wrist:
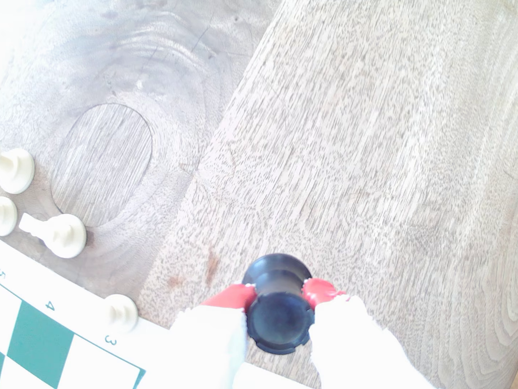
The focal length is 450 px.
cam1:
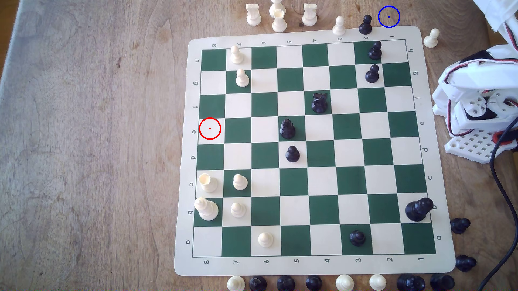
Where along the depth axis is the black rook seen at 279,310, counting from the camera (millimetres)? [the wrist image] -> 110 mm.
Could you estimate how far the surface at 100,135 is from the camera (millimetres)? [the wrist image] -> 218 mm.
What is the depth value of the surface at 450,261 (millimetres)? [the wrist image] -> 202 mm.
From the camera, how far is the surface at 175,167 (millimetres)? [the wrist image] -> 214 mm.
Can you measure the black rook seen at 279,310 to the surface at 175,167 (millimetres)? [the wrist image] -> 122 mm.
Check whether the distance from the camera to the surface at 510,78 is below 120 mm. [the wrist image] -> No.
